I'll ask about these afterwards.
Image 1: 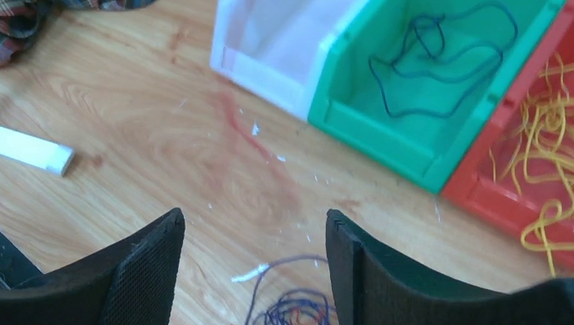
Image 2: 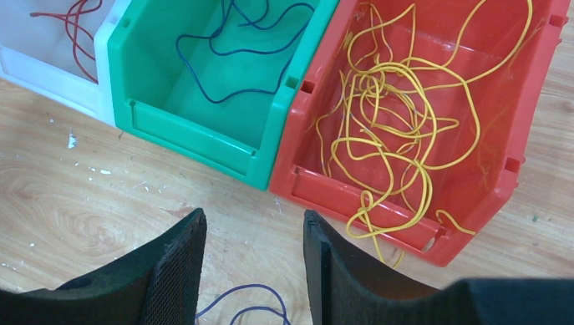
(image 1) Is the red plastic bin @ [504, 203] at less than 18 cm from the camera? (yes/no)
No.
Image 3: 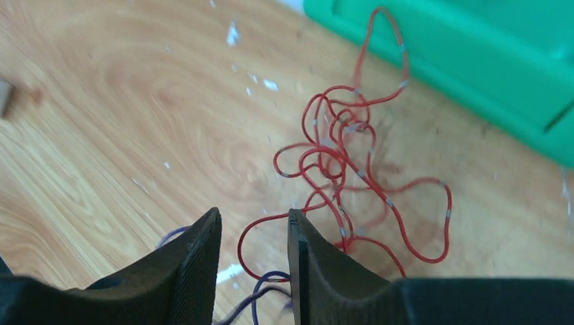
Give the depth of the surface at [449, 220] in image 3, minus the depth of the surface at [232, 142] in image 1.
-19.6 cm.
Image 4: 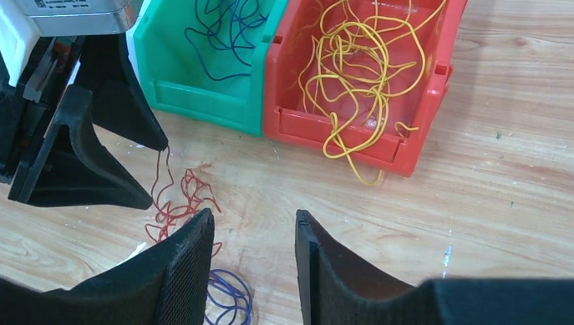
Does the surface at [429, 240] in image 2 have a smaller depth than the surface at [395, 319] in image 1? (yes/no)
No.
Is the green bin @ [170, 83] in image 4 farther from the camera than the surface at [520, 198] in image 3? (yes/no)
Yes.
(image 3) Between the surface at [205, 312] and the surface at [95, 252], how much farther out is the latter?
About 12.0 cm.
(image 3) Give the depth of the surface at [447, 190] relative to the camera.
About 15.8 cm.
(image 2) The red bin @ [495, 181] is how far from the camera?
About 18.5 cm.
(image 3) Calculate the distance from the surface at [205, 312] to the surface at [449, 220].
About 10.9 cm.
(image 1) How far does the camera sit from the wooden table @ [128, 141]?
About 37.5 cm.
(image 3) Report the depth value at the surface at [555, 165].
About 14.6 cm.
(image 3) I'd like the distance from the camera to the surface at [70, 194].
About 24.0 cm.
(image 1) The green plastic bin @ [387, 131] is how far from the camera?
About 28.0 cm.
